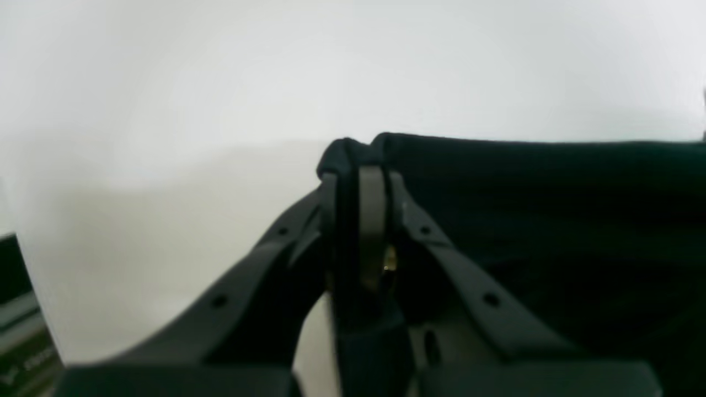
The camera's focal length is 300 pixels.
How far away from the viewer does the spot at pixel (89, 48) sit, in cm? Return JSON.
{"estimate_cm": 20.1}
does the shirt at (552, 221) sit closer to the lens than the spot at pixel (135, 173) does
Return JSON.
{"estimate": true}
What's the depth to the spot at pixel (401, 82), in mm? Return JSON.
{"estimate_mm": 151}
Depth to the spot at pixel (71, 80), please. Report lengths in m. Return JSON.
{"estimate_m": 0.211}
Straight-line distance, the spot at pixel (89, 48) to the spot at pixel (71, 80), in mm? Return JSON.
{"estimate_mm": 29}
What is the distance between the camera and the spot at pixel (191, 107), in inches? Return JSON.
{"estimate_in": 7.5}
